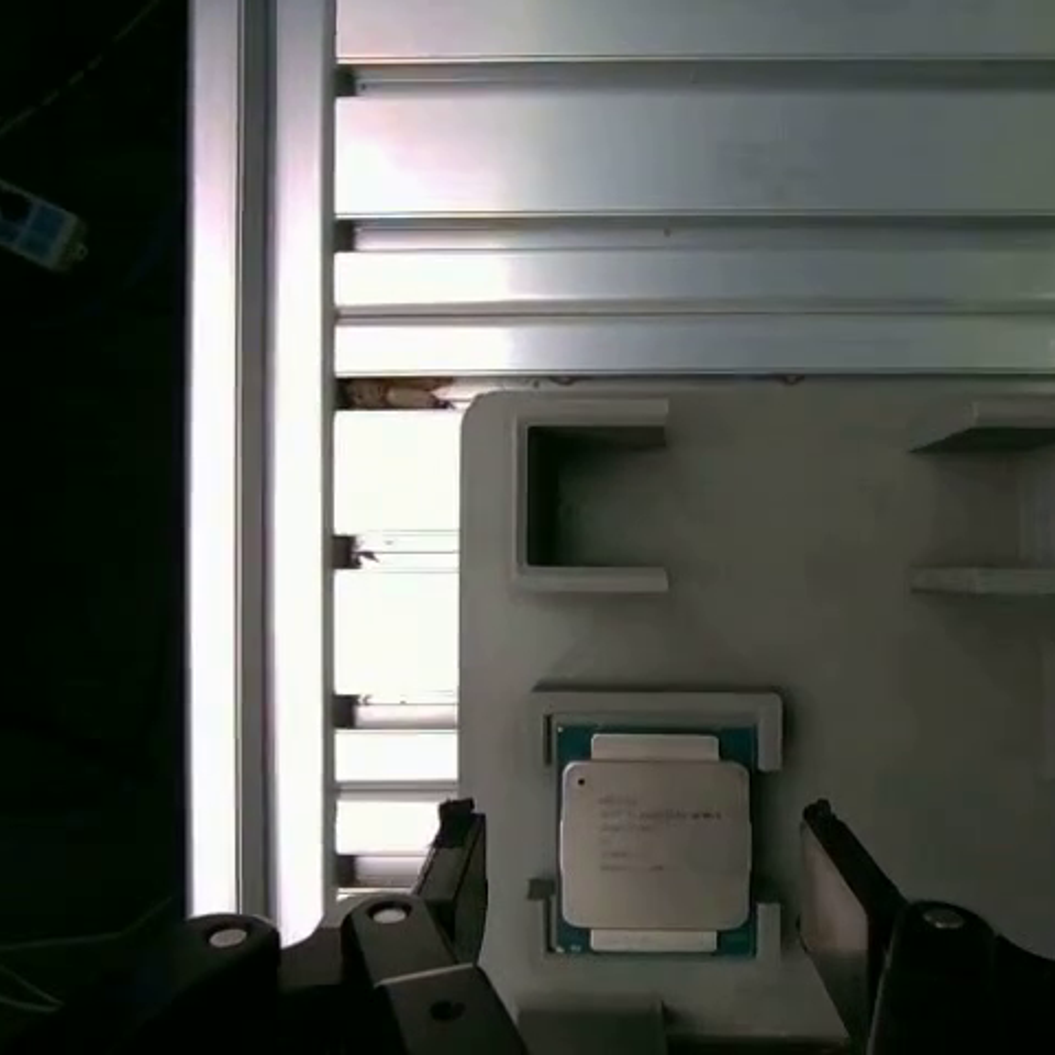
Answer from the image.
Please tell me the depth of the pale silvery square chip seen at (653, 834) as seen from the camera. Round it.
=> 19 centimetres from the camera.
open gripper how much for the pale silvery square chip seen at (653, 834)? Round it.
=> I'd say 4 centimetres.
